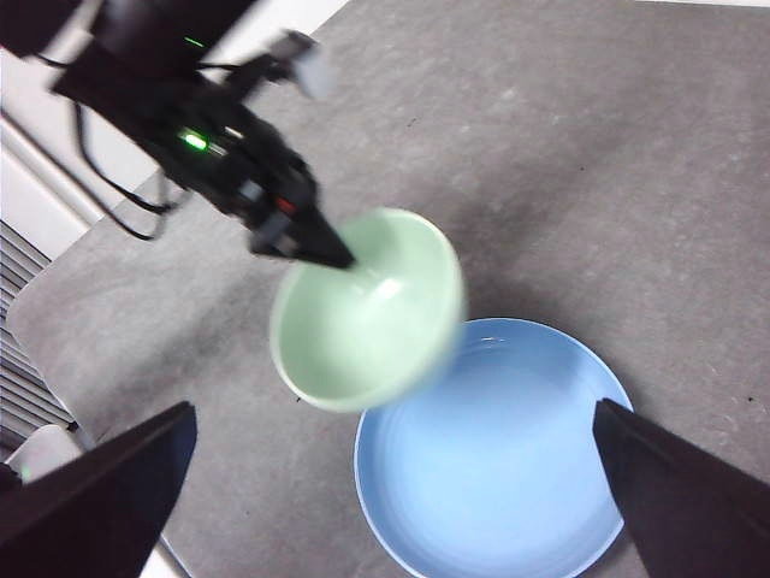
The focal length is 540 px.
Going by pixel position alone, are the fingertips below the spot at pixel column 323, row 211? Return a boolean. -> true
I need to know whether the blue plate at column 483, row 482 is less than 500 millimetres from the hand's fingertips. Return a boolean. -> true
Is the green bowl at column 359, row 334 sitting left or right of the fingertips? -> left
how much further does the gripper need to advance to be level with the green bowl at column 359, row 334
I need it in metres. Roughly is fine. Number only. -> 0.26
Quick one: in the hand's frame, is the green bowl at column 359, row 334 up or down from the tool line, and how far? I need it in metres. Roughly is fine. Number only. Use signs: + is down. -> 0.10
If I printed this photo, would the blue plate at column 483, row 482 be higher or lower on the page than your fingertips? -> lower
